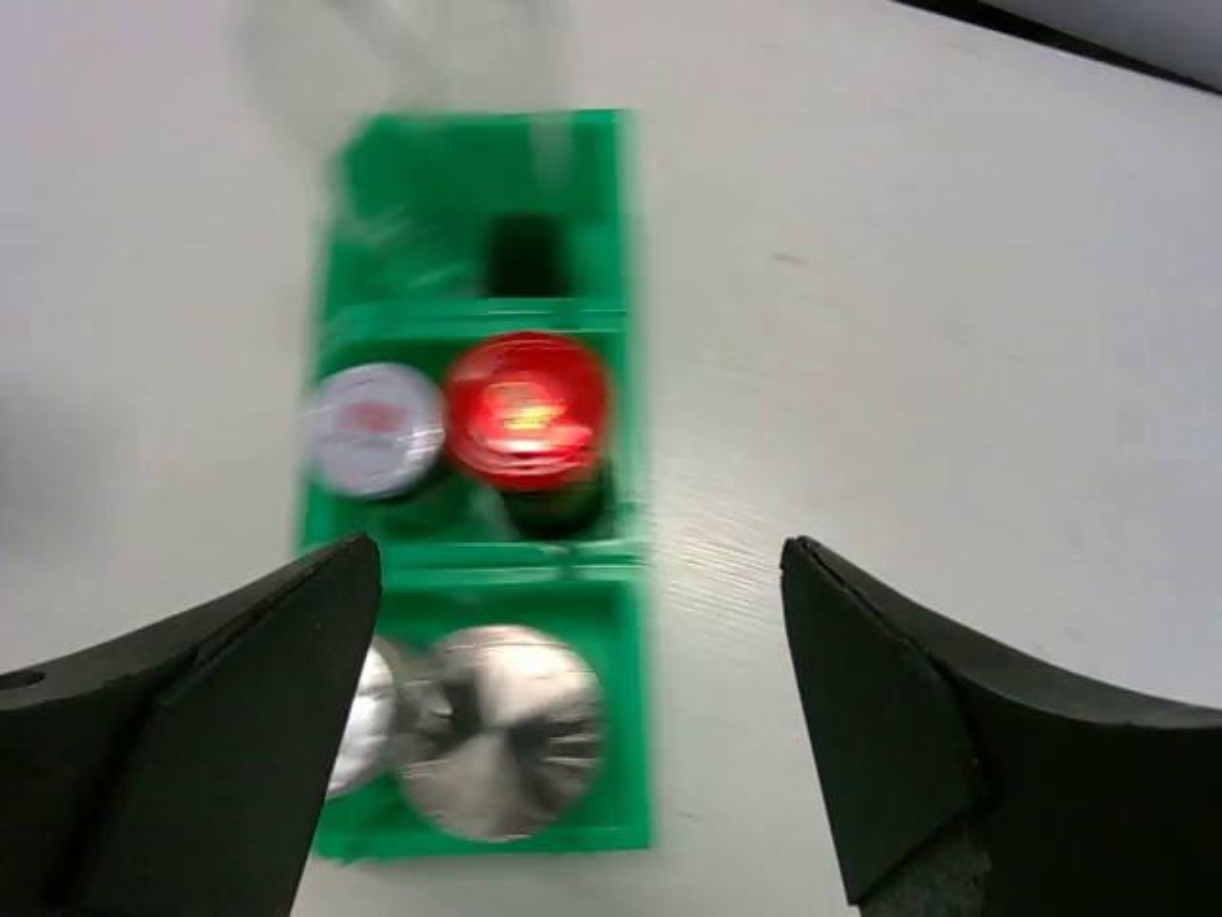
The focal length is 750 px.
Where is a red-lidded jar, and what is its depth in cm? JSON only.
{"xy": [527, 392], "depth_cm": 27.2}
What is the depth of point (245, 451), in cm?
43.2
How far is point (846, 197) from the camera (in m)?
0.47
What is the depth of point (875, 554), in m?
0.42
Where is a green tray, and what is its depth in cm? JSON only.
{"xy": [461, 568], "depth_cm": 34.0}
